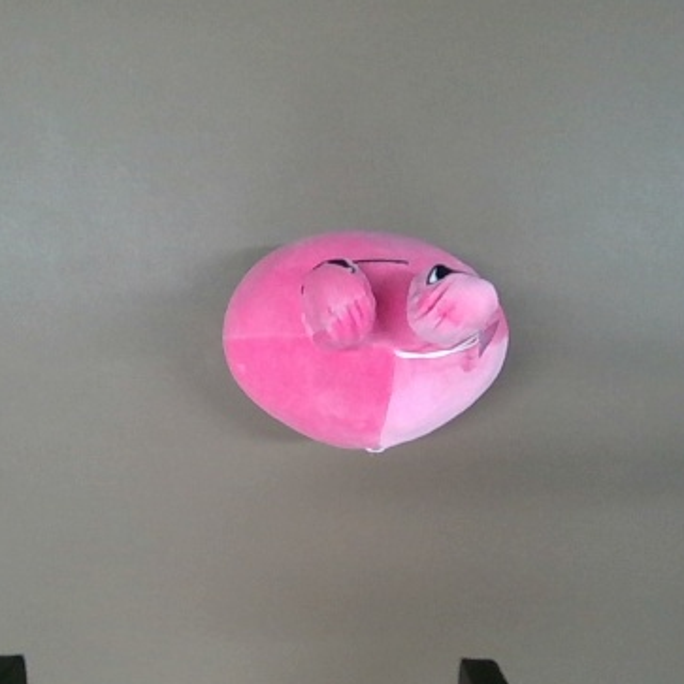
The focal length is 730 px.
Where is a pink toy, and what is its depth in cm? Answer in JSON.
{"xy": [364, 338], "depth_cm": 39.6}
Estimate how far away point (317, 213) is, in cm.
55.1
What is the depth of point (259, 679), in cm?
63.1
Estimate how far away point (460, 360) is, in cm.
44.2
